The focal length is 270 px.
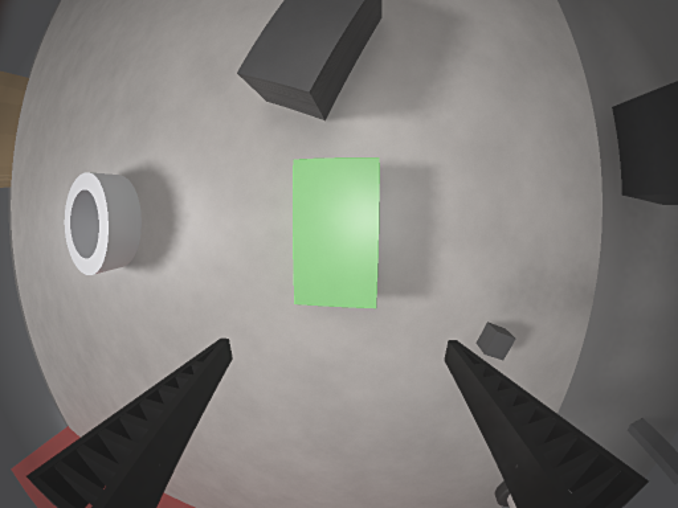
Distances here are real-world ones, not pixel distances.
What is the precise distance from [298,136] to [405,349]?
0.204 metres

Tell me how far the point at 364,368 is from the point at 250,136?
23.0 centimetres

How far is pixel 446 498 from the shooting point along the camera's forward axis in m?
0.250

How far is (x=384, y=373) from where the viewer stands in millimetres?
229

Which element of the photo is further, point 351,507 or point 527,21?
point 351,507

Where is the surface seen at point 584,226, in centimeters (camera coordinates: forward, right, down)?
(18.4, 23.6, -2.6)

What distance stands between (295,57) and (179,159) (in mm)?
157

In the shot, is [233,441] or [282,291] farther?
[233,441]

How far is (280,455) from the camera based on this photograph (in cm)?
26.5

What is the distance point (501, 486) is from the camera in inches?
9.15

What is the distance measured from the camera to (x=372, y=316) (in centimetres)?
22.3

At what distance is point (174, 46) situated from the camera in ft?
0.681

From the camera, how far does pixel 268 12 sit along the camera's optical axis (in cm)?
19.1

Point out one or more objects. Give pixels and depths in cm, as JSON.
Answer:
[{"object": "cube", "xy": [495, 341], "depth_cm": 19.0}, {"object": "block", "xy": [335, 232], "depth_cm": 18.4}]

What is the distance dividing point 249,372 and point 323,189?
195mm

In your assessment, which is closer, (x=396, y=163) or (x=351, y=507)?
(x=396, y=163)

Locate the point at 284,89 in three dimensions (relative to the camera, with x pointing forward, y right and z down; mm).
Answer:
(158, -37, -112)

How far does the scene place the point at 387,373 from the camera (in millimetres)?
229
